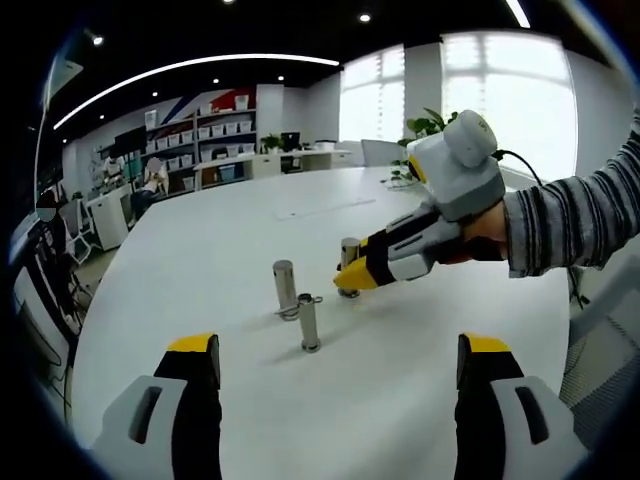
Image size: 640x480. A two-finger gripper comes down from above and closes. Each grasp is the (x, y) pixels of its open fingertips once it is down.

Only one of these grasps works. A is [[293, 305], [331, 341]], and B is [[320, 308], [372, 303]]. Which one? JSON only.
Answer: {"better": "A", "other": "finger_hits_object"}

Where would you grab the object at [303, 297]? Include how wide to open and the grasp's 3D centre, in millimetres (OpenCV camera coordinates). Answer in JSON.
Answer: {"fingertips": [[295, 317], [321, 331]], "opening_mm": 28, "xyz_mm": [-21, 67, 170]}

